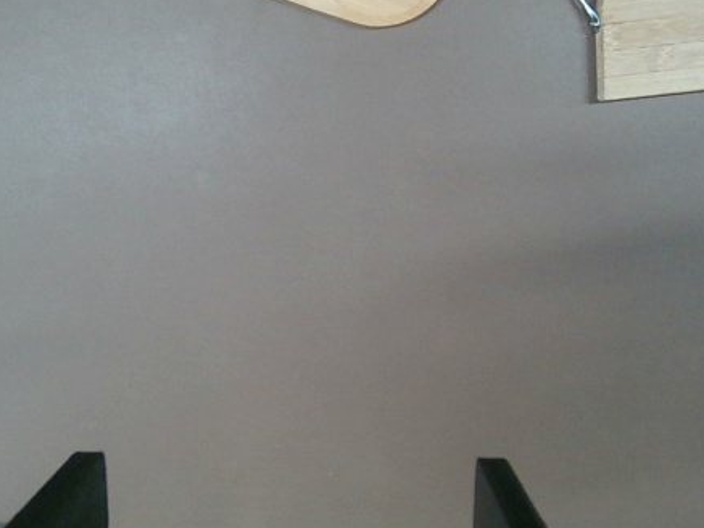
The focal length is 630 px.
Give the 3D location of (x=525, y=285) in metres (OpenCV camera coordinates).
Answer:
(0.169, 0.021, 0.613)

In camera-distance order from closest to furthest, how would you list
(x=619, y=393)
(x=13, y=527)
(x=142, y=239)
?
1. (x=13, y=527)
2. (x=142, y=239)
3. (x=619, y=393)

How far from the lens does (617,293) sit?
24.24 inches

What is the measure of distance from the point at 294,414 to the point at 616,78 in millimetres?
442

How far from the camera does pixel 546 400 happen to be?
639mm

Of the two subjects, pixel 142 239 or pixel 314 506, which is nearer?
pixel 142 239

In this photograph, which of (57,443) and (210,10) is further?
(57,443)

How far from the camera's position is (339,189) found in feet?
1.939

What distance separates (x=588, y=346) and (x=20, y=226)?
1.876ft

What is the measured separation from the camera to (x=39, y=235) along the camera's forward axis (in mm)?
597

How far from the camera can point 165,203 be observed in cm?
59.2

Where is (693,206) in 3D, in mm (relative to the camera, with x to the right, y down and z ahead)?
(323, -54, 597)

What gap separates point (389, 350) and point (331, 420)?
0.317 ft

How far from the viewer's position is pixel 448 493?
66.2 centimetres

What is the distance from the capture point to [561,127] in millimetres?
580

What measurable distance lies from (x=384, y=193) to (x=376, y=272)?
0.077 meters

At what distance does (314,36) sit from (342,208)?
159 mm

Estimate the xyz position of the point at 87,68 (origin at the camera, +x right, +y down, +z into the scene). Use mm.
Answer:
(-244, -181, 564)

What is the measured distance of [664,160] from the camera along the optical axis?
58.8 cm

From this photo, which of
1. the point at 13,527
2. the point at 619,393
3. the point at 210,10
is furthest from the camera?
the point at 619,393

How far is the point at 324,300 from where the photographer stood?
61.5 cm

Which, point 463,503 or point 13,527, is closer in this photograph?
point 13,527

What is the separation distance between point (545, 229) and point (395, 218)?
0.471ft
